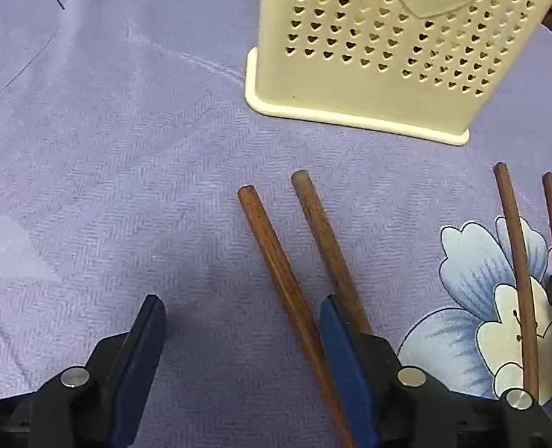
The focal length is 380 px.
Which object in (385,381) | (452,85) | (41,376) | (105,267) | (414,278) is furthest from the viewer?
(452,85)

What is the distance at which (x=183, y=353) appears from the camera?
0.12 metres

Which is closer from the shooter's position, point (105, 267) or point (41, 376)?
point (41, 376)

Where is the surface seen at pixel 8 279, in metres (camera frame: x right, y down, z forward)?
(-0.100, 0.022, 0.117)

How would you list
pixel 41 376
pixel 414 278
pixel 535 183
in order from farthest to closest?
pixel 535 183 → pixel 414 278 → pixel 41 376

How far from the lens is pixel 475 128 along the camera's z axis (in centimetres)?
21.3

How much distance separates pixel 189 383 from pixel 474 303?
4.68 inches

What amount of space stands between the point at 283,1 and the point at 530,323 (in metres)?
0.17

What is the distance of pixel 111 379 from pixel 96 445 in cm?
1.8

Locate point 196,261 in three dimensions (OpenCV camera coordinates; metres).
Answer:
(-0.029, 0.014, 0.137)

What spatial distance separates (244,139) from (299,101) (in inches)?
1.38

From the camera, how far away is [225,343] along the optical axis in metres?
0.12

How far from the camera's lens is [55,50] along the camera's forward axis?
0.625 ft

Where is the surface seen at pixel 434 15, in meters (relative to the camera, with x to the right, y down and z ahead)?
(0.069, -0.087, 0.134)

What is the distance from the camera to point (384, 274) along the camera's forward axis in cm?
14.8

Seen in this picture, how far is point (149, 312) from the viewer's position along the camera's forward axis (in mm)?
108

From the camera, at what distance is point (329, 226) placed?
15.1 centimetres

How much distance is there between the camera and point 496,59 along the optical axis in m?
0.15

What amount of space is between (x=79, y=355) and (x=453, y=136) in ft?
0.69

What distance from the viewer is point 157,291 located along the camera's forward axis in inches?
5.04

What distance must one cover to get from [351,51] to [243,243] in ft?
0.32

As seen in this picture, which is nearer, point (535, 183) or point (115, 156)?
point (115, 156)

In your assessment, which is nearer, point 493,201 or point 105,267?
point 105,267
